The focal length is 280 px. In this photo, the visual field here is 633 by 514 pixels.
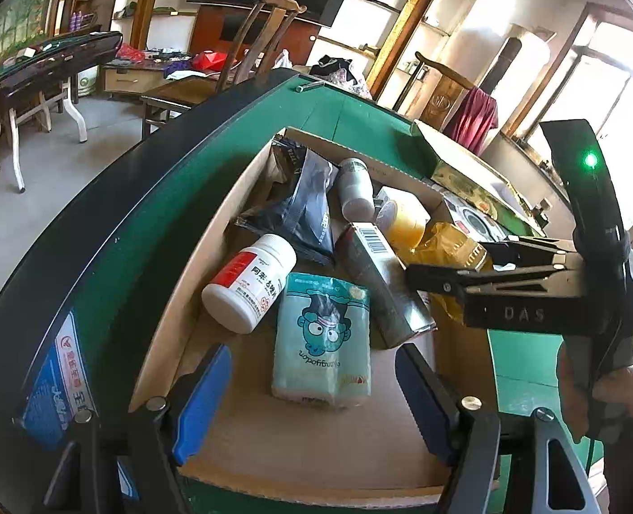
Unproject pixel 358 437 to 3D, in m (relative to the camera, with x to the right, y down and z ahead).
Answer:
(0.024, 0.103, 0.132)

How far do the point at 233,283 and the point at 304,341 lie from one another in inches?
1.84

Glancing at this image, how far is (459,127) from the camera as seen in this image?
1117 mm

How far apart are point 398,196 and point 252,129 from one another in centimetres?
19.9

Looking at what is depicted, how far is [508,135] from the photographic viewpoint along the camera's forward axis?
63.92 inches

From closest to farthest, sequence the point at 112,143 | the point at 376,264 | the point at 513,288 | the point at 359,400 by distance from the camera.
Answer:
1. the point at 513,288
2. the point at 359,400
3. the point at 376,264
4. the point at 112,143

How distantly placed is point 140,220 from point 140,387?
135 millimetres

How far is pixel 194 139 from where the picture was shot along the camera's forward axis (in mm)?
256

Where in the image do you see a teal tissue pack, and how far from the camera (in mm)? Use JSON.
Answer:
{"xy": [322, 340], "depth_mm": 141}

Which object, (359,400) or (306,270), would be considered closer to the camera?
(359,400)

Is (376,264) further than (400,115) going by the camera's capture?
No

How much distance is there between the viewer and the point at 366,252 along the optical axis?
18.5cm

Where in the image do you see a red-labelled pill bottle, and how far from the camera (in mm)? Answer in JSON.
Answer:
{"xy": [248, 282], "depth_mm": 136}

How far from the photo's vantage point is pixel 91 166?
1.10 metres

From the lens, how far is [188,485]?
0.09m

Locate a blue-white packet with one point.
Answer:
[59, 385]

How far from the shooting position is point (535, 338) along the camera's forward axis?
269 mm

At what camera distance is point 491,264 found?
18.7 cm

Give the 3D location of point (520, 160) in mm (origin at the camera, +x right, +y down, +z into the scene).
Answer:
(1442, -713, 1476)

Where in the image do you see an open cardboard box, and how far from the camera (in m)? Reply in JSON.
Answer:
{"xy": [189, 286], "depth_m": 0.130}

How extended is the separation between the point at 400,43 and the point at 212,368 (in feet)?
7.63
